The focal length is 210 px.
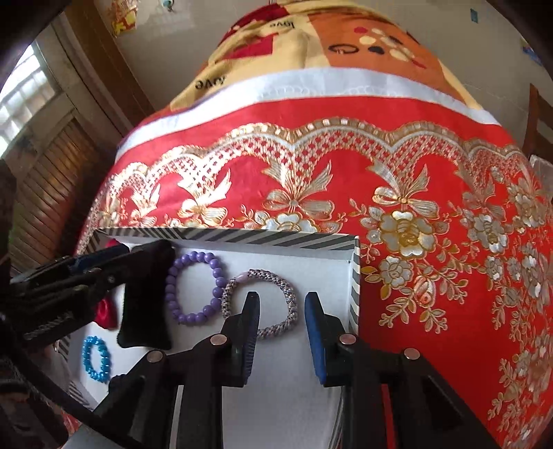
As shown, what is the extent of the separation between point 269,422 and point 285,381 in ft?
0.119

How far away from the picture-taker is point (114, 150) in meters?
0.454

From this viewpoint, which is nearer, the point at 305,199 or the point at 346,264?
the point at 346,264

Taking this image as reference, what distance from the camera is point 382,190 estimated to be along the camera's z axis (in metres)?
0.185

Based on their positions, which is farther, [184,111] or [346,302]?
[184,111]

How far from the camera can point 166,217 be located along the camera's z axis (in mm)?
240

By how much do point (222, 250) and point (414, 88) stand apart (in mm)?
305

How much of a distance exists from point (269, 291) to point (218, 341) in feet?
0.290

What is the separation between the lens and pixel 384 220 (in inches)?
6.78

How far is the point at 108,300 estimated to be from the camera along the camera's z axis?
187mm

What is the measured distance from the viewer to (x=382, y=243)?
6.44 inches

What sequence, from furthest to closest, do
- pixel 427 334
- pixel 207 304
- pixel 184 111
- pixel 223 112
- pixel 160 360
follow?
pixel 184 111 → pixel 223 112 → pixel 207 304 → pixel 427 334 → pixel 160 360

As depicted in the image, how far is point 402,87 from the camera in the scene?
178mm

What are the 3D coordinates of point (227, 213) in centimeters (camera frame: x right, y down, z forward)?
(-5.3, -3.3, 21.7)

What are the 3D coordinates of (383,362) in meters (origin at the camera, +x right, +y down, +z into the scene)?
(0.039, 0.043, 0.064)

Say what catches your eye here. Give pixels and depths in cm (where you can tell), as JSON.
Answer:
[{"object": "striped box", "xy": [262, 238], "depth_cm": 15.8}, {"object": "blue bead bracelet", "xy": [96, 359]}, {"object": "purple bead bracelet", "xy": [196, 288]}, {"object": "silver-lilac braided bracelet", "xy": [262, 304]}]

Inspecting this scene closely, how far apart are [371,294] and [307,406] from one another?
0.095 meters

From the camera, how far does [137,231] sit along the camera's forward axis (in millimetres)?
196
